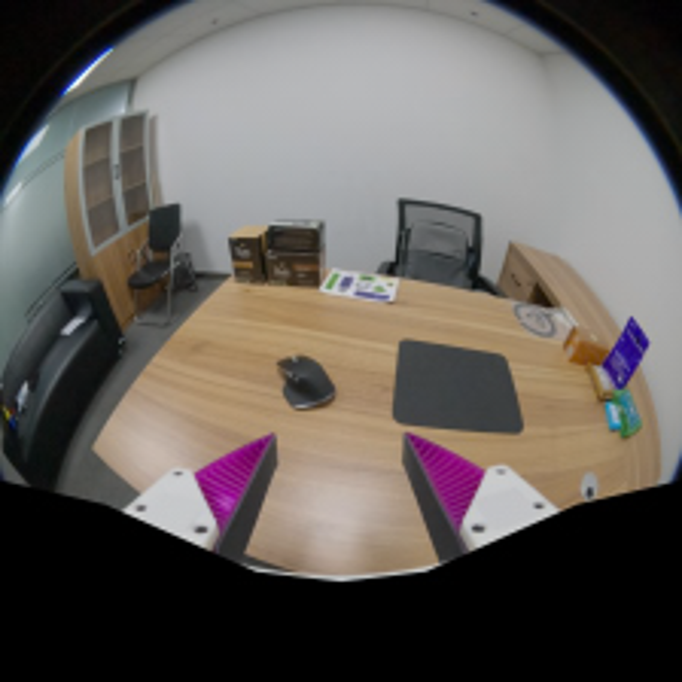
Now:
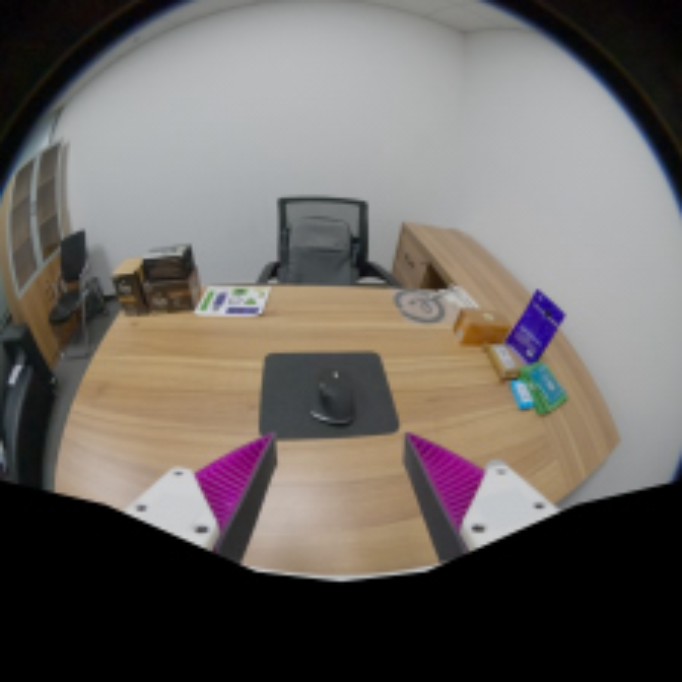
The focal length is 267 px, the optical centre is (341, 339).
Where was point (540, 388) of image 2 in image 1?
[625, 412]
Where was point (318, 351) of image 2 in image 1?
[450, 345]
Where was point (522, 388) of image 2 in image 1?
[613, 409]
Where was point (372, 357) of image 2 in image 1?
[500, 359]
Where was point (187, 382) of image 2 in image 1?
[311, 353]
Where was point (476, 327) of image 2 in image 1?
[584, 346]
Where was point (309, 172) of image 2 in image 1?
[420, 179]
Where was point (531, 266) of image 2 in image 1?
[620, 298]
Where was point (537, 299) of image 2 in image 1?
[630, 326]
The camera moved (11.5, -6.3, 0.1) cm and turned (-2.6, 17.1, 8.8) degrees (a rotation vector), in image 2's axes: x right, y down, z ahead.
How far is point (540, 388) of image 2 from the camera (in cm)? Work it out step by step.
In image 1: (625, 412)
Lens distortion: too large to triangulate
Depth by eye ≈ 53.6 cm
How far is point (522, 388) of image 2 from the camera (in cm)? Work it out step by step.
In image 1: (613, 409)
Lens distortion: too large to triangulate
Depth by eye ≈ 54.7 cm
